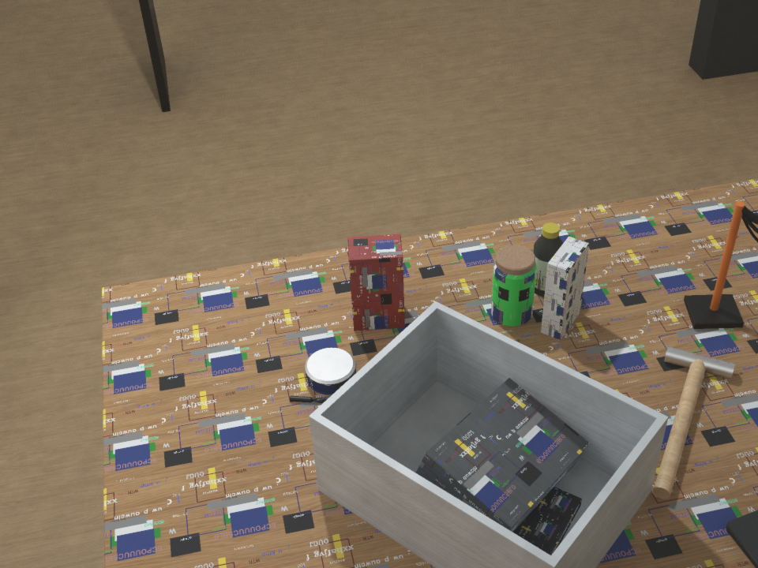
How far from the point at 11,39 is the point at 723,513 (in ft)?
12.604

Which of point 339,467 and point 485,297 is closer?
point 339,467

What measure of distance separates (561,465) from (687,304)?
495 mm

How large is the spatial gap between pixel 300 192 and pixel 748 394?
2.037 meters

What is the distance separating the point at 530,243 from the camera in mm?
1932

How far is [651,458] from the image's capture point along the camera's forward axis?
139.0 centimetres

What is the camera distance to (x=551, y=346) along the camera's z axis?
1.716 metres

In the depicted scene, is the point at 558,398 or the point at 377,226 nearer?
the point at 558,398

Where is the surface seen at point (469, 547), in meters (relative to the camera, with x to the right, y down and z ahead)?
(0.119, 0.347, 1.302)

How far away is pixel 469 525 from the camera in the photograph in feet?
4.171

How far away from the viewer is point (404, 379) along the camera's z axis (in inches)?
61.51

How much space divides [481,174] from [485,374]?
194.3cm

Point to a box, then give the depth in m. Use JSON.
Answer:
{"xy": [377, 282], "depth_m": 1.690}

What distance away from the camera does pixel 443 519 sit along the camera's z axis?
1.307 m

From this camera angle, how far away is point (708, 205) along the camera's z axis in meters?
2.001

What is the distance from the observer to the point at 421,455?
154.4cm

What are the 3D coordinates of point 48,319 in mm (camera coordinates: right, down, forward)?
(-986, 107, 2949)

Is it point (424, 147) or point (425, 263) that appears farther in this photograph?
point (424, 147)
